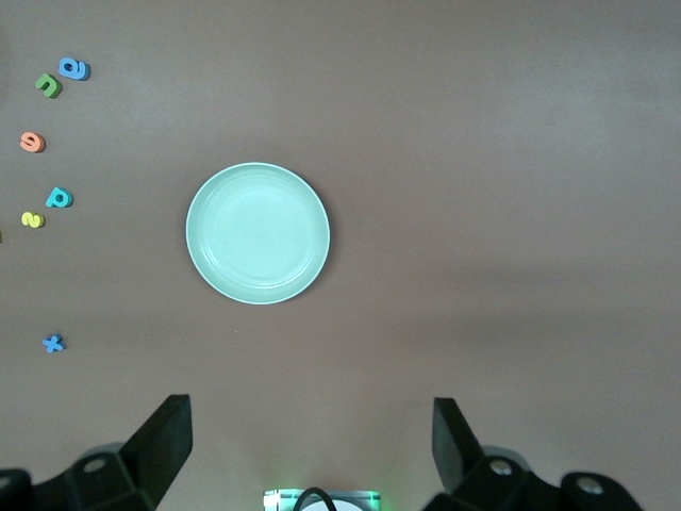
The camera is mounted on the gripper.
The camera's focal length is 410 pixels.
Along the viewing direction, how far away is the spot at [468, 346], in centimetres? It's roughly 64 cm from the lens.
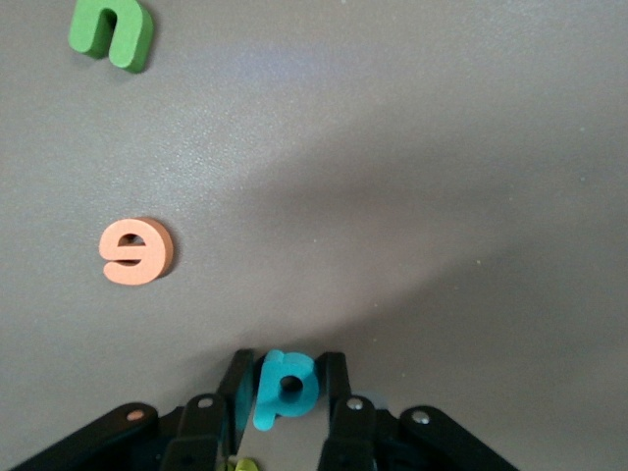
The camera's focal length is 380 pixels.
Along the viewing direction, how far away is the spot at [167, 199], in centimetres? It's roughly 15 cm from the lens.
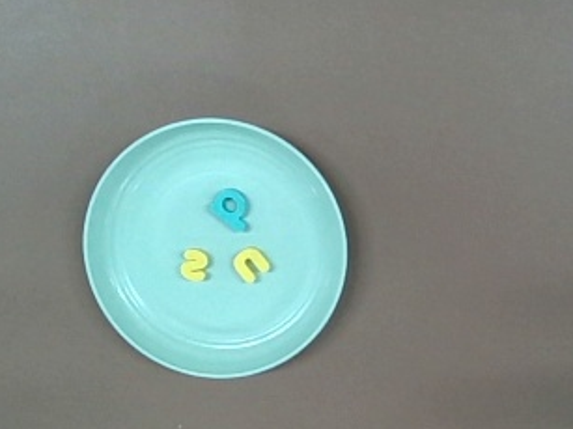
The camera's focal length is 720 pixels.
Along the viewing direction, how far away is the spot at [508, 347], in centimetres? It's roughly 57 cm from the lens.
